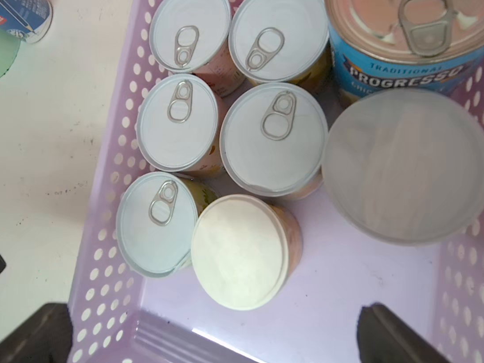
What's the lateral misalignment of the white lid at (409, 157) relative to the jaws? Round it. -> Right by 10 centimetres
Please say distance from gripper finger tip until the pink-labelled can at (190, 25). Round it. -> 22 centimetres
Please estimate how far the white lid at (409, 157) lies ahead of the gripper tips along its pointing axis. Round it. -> 8 centimetres
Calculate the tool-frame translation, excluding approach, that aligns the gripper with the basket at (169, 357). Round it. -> Left by 5 centimetres, down by 19 centimetres
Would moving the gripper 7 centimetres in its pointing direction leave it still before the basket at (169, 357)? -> Yes
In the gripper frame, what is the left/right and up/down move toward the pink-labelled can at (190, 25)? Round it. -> Left by 3 centimetres, up by 6 centimetres
